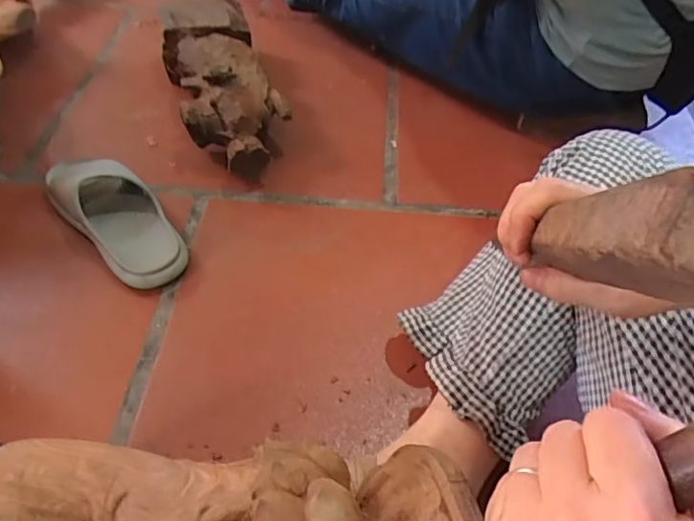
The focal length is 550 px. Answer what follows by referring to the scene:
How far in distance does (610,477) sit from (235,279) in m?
0.514

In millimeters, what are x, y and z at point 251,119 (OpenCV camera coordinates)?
(-126, -186, 728)

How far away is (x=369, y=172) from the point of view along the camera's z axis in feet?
2.541

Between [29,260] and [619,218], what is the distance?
27.11 inches

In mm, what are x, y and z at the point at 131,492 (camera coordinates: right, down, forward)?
(-119, 129, 306)

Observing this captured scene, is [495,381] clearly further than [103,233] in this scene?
No

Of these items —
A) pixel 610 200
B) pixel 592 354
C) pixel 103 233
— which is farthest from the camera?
pixel 103 233

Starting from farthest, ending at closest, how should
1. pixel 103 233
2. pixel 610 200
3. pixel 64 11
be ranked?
pixel 64 11 → pixel 103 233 → pixel 610 200

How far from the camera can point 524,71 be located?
746 mm

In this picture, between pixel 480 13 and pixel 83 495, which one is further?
pixel 480 13

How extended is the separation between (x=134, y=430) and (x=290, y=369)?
0.531 ft

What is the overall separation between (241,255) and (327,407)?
223mm

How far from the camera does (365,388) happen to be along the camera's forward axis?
0.574 meters

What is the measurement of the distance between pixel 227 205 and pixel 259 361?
0.784 feet

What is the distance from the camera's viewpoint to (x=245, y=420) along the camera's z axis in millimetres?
544

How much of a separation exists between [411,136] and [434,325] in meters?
0.378

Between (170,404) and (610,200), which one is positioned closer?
(610,200)

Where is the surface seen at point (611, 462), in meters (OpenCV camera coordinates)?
(0.098, 0.075, 0.205)

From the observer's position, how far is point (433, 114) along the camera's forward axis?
87.9 cm

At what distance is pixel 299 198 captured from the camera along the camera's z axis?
73.9 centimetres

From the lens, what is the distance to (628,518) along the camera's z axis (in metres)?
0.189

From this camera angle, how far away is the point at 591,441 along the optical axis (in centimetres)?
21.7

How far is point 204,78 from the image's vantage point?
2.459 ft
